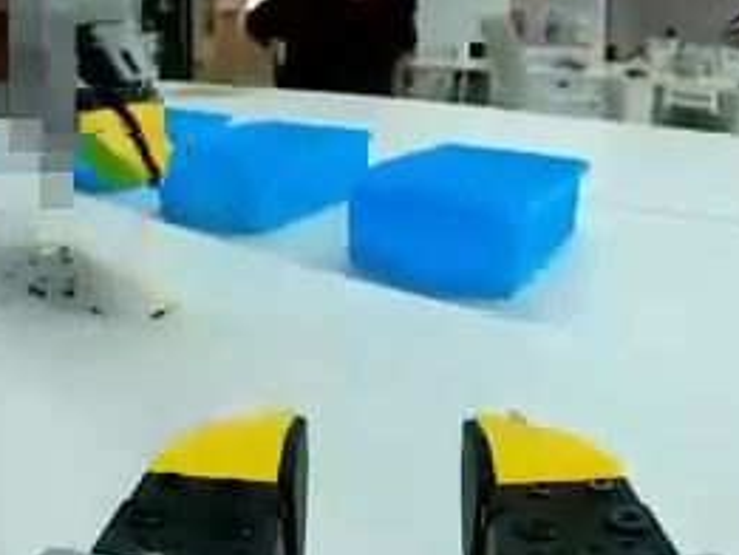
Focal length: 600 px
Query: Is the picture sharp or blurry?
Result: The picture is blurry, with little fine detail visible.
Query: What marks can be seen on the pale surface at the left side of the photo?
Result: There is a cluster of small dark specks on it.
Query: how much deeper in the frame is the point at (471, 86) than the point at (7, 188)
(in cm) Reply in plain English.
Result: The point at (471, 86) sits 395.6 centimetres further back.
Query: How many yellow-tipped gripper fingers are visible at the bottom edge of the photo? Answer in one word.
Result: Two
